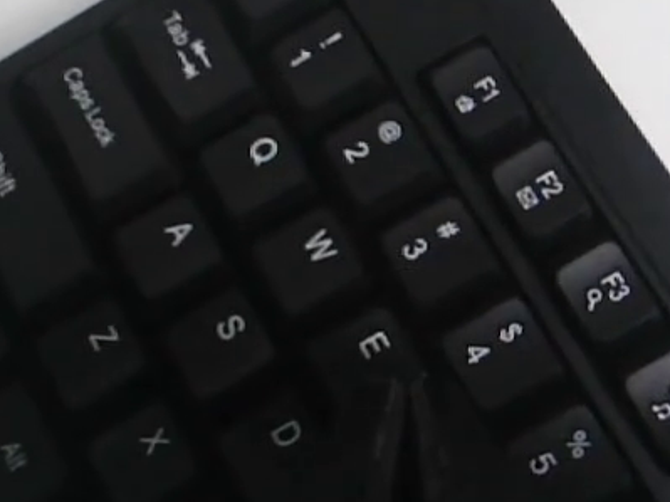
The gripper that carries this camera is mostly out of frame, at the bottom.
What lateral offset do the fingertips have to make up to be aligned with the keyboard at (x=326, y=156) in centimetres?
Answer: Left: 1.2 cm.
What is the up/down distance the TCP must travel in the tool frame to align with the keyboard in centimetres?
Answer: Up: 4.0 cm.
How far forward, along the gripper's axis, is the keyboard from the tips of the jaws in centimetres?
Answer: About 3.2 cm.
